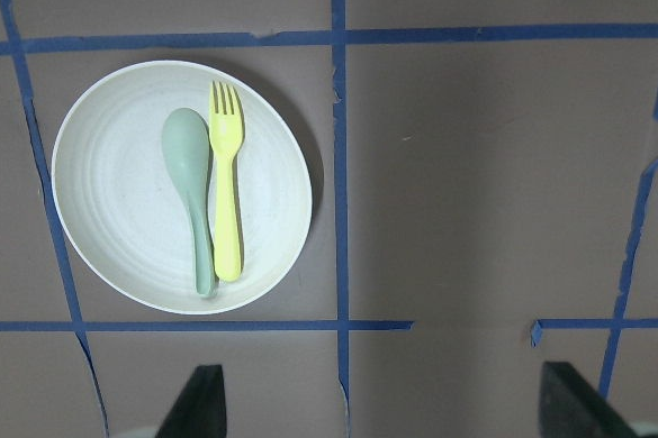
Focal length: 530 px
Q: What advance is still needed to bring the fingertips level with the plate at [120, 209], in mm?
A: Approximately 269 mm
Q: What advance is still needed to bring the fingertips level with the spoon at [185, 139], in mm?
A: Approximately 251 mm
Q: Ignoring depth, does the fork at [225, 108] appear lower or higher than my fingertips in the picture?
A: Higher
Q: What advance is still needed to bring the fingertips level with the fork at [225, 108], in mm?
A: Approximately 250 mm
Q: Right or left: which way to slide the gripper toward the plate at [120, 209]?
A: Left
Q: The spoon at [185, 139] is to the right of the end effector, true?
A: No
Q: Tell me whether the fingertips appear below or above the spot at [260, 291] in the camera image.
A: Below
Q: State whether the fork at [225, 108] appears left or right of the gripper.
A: Left
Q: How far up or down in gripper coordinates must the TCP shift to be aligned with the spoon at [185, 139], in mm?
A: 69 mm up
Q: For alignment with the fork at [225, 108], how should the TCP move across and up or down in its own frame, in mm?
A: 104 mm left / 92 mm up
